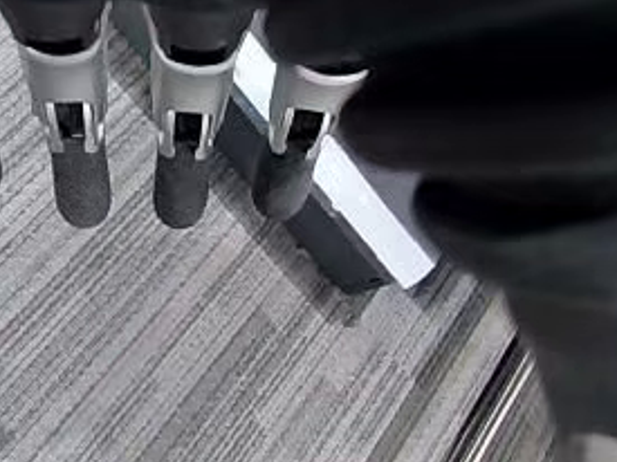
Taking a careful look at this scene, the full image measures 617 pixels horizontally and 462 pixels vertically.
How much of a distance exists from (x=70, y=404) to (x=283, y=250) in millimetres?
260

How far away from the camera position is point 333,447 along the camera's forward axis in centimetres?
67.7

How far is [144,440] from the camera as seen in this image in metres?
0.581

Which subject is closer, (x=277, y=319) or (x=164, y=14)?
(x=164, y=14)

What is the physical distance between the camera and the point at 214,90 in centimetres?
16.1

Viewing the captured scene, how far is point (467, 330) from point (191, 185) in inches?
26.05

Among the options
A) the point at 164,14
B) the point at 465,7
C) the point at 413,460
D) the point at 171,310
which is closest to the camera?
the point at 465,7

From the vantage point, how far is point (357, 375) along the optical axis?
0.713m

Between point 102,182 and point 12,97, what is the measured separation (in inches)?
18.52

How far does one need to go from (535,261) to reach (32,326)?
0.547 m

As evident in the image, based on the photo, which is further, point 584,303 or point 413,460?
point 413,460

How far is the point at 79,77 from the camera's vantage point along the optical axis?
0.498 ft

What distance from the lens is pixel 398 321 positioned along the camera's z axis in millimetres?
756

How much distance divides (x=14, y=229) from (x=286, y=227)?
0.856 feet

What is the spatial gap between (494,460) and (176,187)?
699 millimetres

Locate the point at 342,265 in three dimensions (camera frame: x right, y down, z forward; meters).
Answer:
(0.030, 0.034, 0.690)

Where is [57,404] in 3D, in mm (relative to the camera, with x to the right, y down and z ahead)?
(-209, 144, 550)

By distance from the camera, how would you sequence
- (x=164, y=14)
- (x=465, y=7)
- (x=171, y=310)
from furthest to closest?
1. (x=171, y=310)
2. (x=164, y=14)
3. (x=465, y=7)

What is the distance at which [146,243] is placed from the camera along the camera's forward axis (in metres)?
0.628

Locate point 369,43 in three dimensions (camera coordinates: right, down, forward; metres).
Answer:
(0.005, -0.017, 0.069)

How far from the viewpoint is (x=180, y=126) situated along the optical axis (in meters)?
0.170

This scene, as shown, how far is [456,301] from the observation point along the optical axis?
2.648 feet
